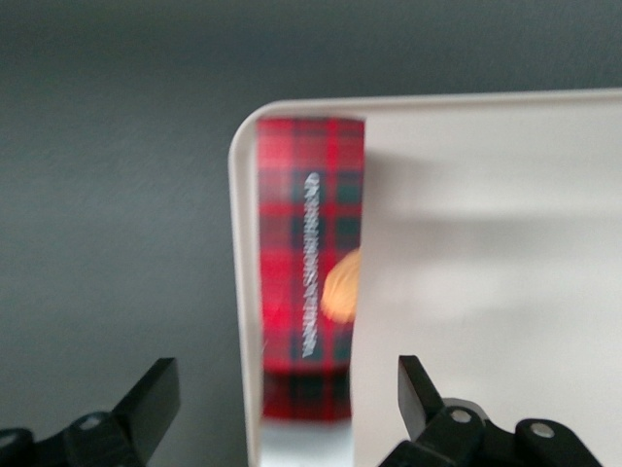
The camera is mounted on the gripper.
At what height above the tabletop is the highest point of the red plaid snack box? The top of the red plaid snack box is 0.106 m above the tabletop.
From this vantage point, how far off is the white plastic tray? The white plastic tray appears at a camera distance of 0.243 m.
